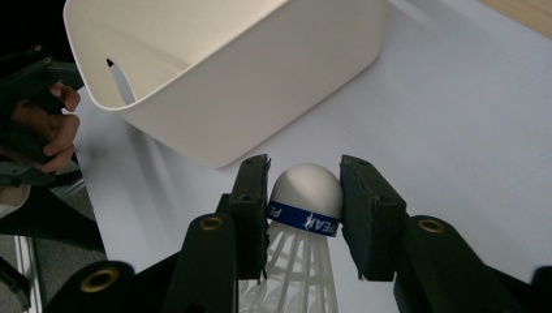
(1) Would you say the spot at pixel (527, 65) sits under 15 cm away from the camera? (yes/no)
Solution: No
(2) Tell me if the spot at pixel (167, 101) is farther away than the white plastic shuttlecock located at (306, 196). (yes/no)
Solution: Yes
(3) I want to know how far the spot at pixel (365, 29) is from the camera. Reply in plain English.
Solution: Close to 25.2 cm.
